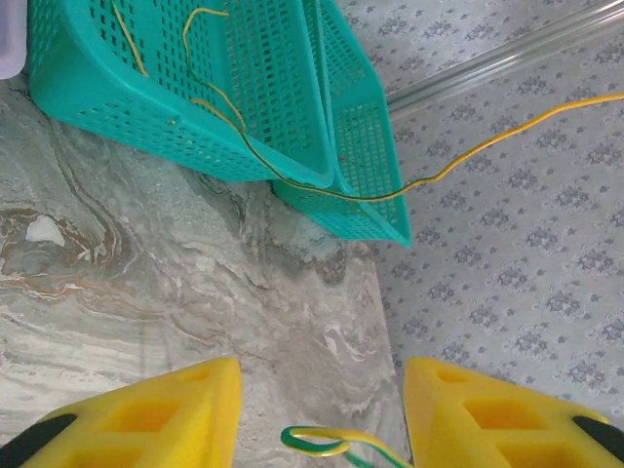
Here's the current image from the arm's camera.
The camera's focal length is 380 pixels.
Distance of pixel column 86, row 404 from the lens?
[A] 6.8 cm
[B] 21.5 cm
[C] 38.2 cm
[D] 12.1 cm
A
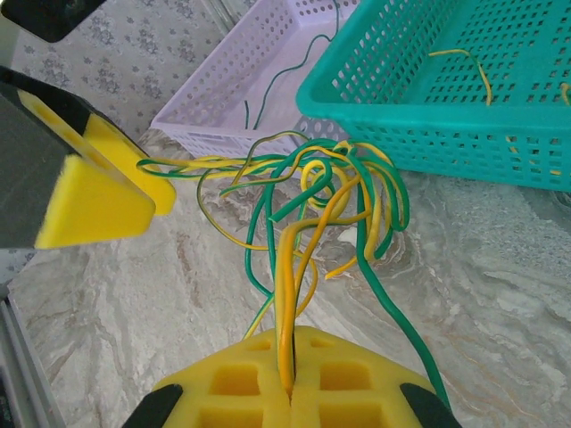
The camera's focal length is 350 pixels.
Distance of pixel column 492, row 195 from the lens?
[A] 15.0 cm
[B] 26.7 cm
B
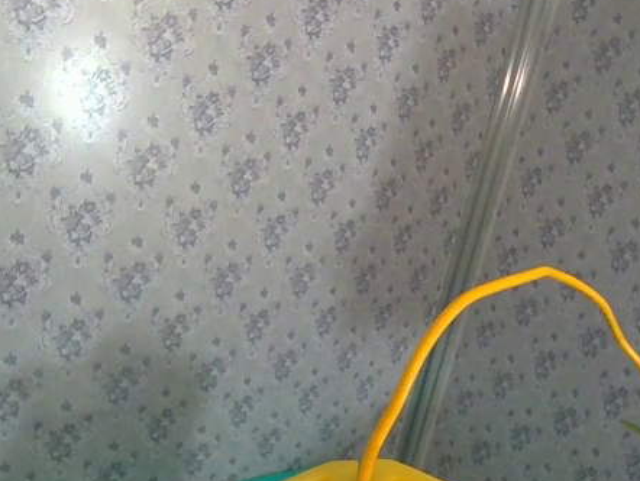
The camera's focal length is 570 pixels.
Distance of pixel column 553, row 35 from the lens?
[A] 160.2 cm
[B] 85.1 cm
B
